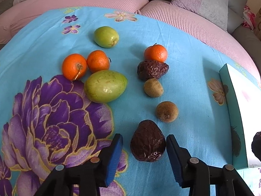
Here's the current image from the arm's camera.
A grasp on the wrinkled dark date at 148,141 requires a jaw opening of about 33 mm.
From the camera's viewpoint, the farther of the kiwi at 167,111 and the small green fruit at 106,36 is the small green fruit.
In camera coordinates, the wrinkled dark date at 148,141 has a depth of 105 mm.
